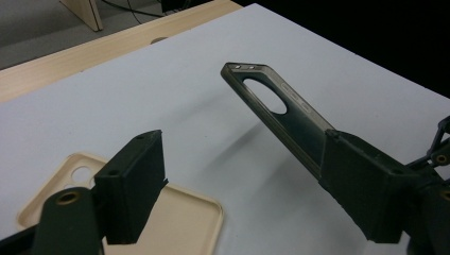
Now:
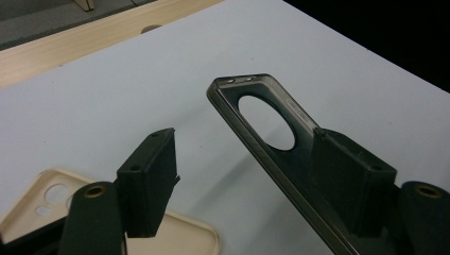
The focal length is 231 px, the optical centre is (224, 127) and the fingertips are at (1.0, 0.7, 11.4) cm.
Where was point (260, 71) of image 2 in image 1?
[260, 63]
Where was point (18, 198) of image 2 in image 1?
[50, 176]
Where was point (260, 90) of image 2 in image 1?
[260, 77]
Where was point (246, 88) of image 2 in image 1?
[250, 74]
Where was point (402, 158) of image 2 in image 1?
[389, 140]
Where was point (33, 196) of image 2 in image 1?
[62, 175]
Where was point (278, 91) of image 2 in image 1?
[275, 78]
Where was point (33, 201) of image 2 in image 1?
[62, 179]
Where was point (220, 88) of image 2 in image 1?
[231, 70]
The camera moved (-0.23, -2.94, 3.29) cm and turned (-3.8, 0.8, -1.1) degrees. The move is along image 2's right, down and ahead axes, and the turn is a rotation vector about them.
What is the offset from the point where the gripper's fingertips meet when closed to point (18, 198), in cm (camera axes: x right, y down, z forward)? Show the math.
Match in image 1: (50, 176)
Lens distortion: small
With the camera's turn undone = (50, 176) rotated by (3.8, -0.8, 1.1) degrees = (46, 157)
Parallax in y = 157 - 198 = -41 px
Pixels from centre = 157 - 127 = 30 px
Depth = (focal length · move down - pixels from centre · move ahead) / parallax = (231 · (-2.94) - 30 · 3.29) / (-41) = (-679.14 - 98.7) / (-41) = -777.84 / (-41) = 19.0 cm
Right of the camera ≈ -17.1 cm
Down from the camera ≈ 5.8 cm
Offset = (right, down, depth) - fingertips = (-17.1, 5.8, 19.0) - (1.0, 0.7, 11.4) = (-18.1, 5.1, 7.6) cm
Would closing now pinch that exact spot? no
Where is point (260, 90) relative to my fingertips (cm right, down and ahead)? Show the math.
Match in image 1: (260, 77)
Lens distortion: small
With the camera's turn undone = (260, 77) rotated by (3.8, -0.8, 1.1) degrees = (258, 62)
Parallax in y = 62 - 90 = -28 px
Pixels from centre = 62 - 127 = -65 px
Depth = (focal length · move down - pixels from centre · move ahead) / parallax = (231 · (-2.94) - (-65) · 3.29) / (-28) = (-679.14 - (-213.85)) / (-28) = -465.29 / (-28) = 16.6 cm
Right of the camera = (x - centre x) · depth / focal length = (260 - 224) · 16.6 / 231 = 2.6 cm
Down from the camera = (y - centre y) · depth / focal length = (90 - 127) · 16.6 / 231 = -2.7 cm
Offset = (right, down, depth) - fingertips = (2.6, -2.7, 16.6) - (1.0, 0.7, 11.4) = (1.6, -3.4, 5.2) cm
Would closing now pinch that exact spot? no
